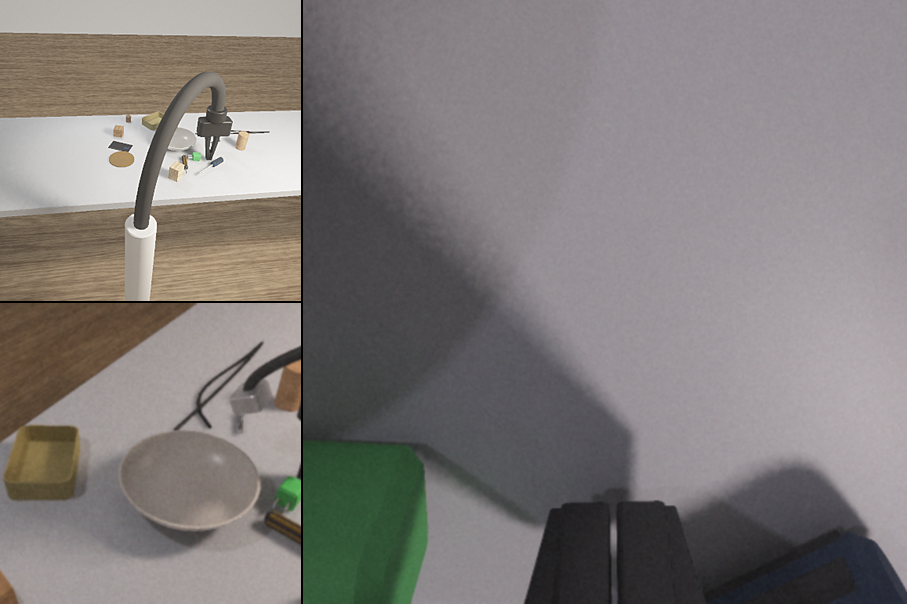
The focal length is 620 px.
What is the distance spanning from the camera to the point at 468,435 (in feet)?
0.335

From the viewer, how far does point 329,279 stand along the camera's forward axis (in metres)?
0.088

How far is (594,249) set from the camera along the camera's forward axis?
8.7 cm

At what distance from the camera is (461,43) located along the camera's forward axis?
74 millimetres

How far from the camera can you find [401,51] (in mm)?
74

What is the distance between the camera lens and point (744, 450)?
4.13 inches

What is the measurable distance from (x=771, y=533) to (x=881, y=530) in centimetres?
2.1

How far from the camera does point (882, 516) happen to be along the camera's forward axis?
4.46 inches

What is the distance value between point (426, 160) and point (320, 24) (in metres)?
0.019

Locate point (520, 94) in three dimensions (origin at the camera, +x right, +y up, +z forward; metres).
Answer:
(-0.010, 0.026, 0.077)

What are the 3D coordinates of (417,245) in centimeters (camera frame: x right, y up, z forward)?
(-2.6, 0.8, 8.6)

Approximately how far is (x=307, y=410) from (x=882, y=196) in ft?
0.301

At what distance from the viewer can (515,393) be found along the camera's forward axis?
0.322 ft

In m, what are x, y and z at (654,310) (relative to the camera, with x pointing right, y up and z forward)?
(0.007, -0.001, 0.092)

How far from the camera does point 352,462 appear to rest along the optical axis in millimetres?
95
